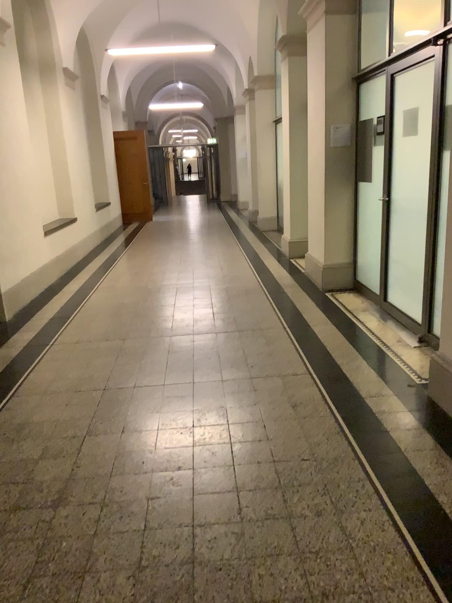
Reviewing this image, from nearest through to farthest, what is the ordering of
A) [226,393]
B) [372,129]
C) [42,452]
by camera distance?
[42,452], [226,393], [372,129]

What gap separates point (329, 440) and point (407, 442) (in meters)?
0.39

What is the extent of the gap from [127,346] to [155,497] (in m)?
2.05

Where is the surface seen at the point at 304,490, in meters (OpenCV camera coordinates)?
(0.35, 0.86, 2.26)

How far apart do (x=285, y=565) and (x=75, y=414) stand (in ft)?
5.52

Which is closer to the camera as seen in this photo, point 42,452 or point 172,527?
point 172,527

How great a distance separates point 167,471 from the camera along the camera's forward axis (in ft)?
8.04

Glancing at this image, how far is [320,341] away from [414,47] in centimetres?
232

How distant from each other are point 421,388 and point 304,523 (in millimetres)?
1474

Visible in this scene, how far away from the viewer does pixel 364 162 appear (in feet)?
16.3

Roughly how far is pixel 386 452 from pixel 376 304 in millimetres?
2579

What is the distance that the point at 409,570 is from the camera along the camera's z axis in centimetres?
179

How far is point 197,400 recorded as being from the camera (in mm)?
3172

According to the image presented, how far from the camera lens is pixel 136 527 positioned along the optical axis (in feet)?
6.82

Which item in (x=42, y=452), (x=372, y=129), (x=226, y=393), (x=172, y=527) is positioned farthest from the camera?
(x=372, y=129)

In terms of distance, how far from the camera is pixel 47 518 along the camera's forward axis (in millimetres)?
2170

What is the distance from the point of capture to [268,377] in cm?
348

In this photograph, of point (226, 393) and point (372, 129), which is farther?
point (372, 129)

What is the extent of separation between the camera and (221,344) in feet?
13.6

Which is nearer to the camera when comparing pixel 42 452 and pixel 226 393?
pixel 42 452

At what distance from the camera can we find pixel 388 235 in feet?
14.6

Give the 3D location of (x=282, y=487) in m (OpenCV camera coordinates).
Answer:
(0.25, 0.85, 2.29)

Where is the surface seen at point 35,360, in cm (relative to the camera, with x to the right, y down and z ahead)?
(-151, 48, 396)
